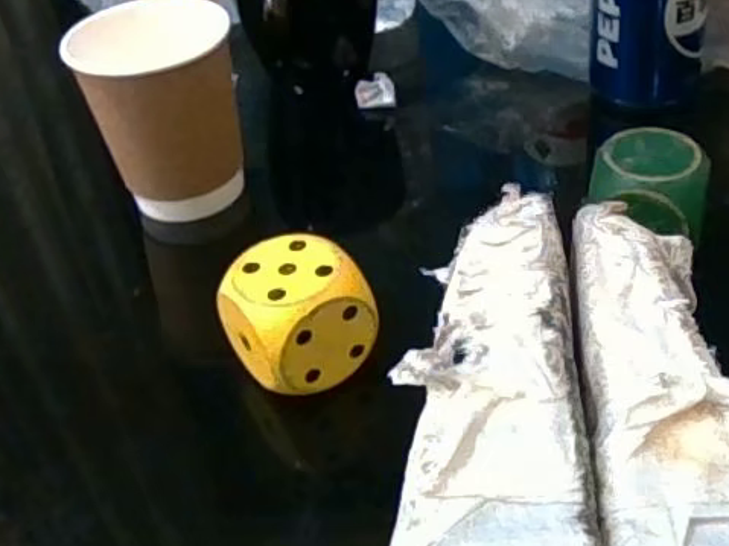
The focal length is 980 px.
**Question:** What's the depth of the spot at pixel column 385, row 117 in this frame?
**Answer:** The spot at pixel column 385, row 117 sits about 587 mm away.

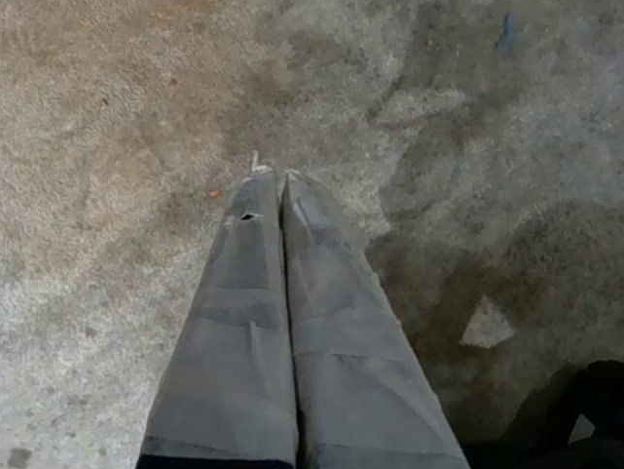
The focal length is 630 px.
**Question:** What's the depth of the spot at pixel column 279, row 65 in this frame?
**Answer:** The spot at pixel column 279, row 65 sits about 482 mm away.

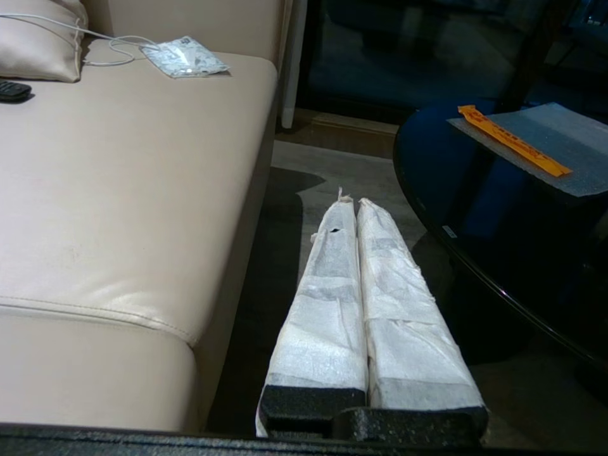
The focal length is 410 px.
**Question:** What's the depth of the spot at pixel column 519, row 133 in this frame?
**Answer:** The spot at pixel column 519, row 133 sits about 860 mm away.

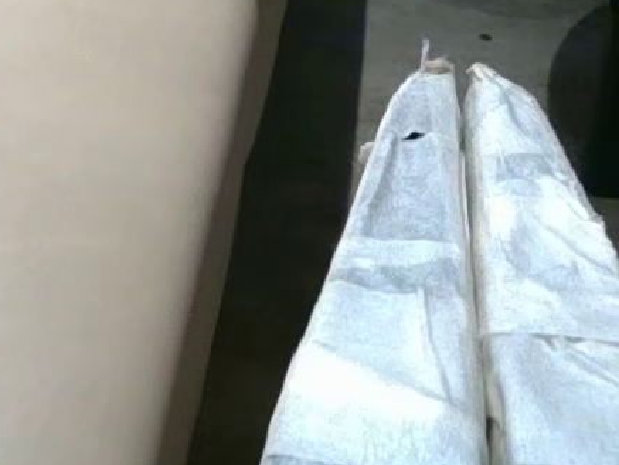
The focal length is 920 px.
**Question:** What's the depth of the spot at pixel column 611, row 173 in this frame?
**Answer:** The spot at pixel column 611, row 173 sits about 1128 mm away.

